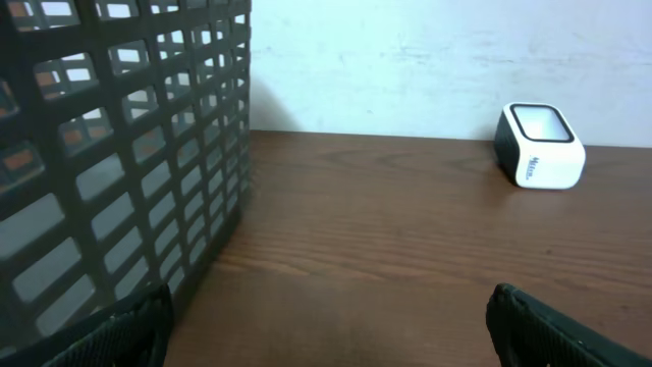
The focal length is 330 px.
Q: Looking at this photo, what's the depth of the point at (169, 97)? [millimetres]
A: 198
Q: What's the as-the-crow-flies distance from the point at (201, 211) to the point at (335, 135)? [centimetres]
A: 37.4
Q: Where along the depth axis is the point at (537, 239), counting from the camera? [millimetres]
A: 369
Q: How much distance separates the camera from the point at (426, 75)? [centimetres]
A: 53.3
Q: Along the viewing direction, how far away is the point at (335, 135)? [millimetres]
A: 601
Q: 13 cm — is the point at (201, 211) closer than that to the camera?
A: no
